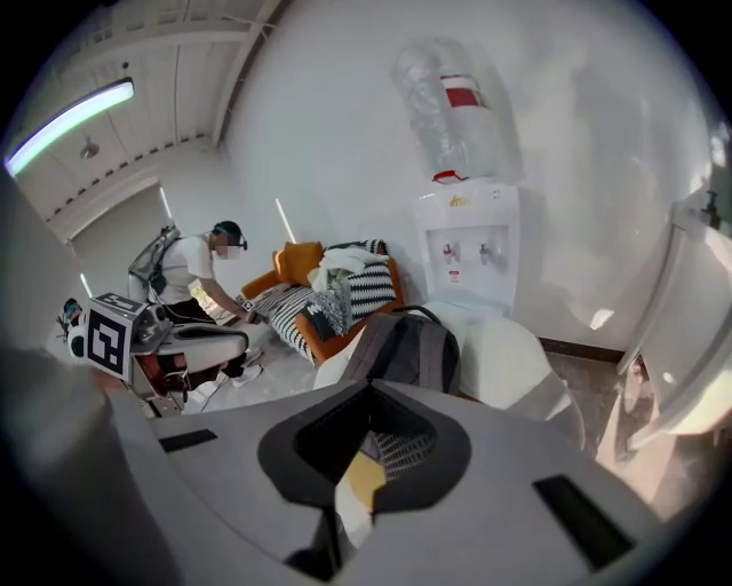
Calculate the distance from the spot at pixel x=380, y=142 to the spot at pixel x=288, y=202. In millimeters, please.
1008 mm.
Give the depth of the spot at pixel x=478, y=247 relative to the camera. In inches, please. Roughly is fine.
16 in.
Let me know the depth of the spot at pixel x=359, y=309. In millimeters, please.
758 mm.
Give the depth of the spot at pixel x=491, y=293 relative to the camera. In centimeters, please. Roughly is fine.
46 cm.
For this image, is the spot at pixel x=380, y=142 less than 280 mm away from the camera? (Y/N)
N.
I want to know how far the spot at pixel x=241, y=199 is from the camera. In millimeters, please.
1910 mm.
